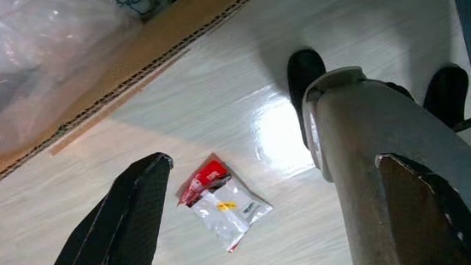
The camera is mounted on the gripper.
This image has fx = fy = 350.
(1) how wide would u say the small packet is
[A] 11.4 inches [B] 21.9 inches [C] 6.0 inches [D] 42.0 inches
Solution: C
